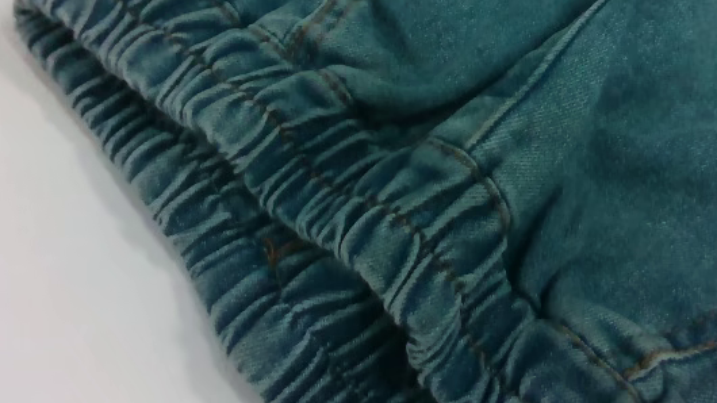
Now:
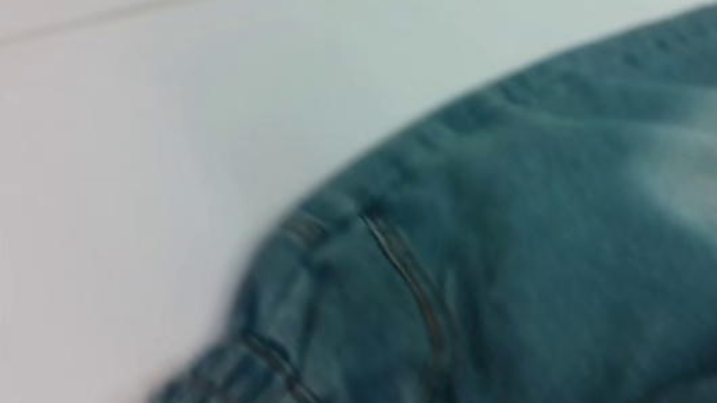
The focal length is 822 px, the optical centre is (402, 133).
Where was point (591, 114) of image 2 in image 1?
out of view
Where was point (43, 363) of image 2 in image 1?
out of view
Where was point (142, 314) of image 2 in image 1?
out of view
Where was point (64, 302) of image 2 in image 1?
out of view
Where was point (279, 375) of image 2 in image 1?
out of view
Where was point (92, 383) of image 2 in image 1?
out of view
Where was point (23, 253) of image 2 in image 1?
out of view
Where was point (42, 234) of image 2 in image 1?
out of view
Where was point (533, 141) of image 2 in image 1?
out of view
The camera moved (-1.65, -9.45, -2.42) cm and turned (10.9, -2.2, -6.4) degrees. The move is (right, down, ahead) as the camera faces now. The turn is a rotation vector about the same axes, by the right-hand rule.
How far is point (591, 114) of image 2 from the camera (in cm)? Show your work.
Match in image 1: out of view, so can't triangulate
Depth by eye ≈ 43.5 cm
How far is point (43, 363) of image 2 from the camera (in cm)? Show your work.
Match in image 1: out of view, so can't triangulate
Depth by eye ≈ 28.8 cm
